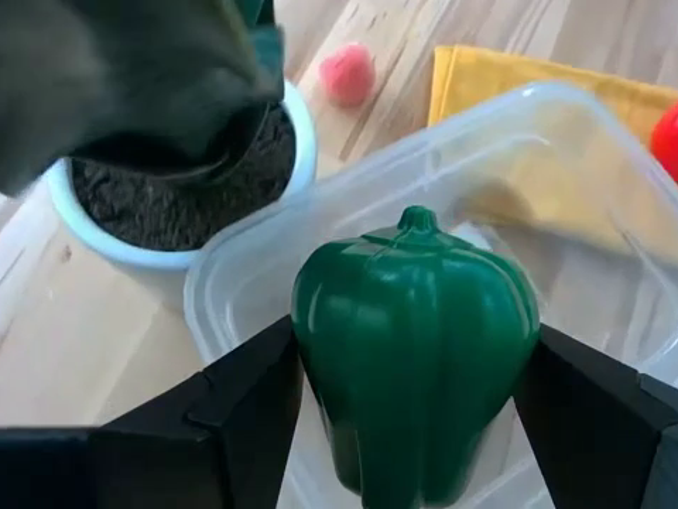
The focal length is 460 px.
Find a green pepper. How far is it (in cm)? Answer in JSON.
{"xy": [414, 359], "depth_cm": 7.3}
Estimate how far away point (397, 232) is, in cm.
8.7
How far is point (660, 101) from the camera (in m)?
0.289
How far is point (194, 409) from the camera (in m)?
0.062
